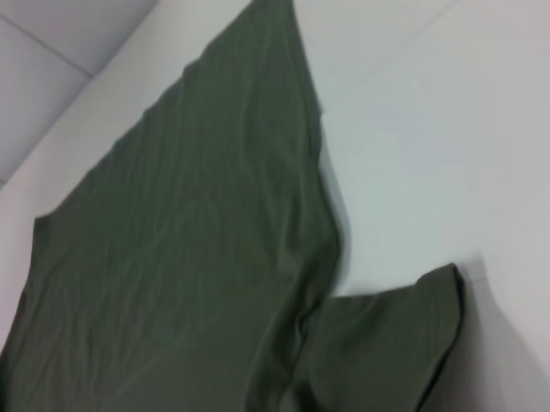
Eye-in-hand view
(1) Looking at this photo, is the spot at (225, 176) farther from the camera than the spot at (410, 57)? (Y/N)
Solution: Y
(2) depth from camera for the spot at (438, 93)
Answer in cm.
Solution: ~31.5 centimeters
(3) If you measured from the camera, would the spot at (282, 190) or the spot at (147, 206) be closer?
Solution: The spot at (282, 190)
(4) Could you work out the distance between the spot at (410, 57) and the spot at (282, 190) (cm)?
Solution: ~12.7 centimeters
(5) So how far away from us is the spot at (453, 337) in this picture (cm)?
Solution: ~23.8 centimeters
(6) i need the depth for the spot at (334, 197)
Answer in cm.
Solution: ~33.9 centimeters
